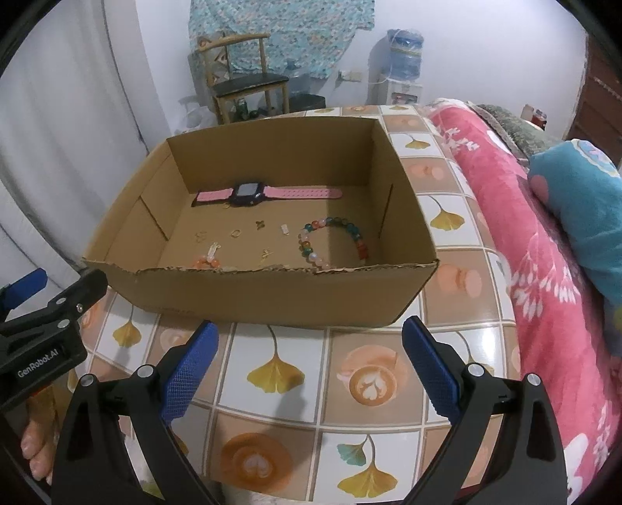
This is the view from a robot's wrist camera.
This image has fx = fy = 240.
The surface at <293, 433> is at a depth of 17.2 centimetres.
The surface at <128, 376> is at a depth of 19.6 centimetres.
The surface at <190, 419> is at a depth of 17.5 centimetres.
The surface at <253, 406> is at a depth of 18.8 centimetres.
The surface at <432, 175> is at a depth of 33.8 centimetres.
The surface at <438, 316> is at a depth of 22.1 centimetres.
